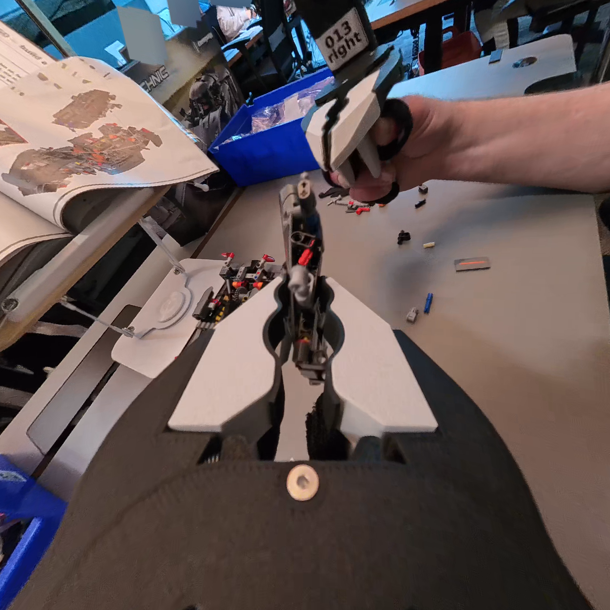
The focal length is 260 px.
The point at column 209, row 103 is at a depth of 22.0 in.
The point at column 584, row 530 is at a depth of 6.4 in.
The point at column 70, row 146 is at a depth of 12.2 in.
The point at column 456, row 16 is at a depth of 64.9 in.
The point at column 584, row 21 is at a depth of 53.9 in.
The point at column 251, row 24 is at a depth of 83.2 in.
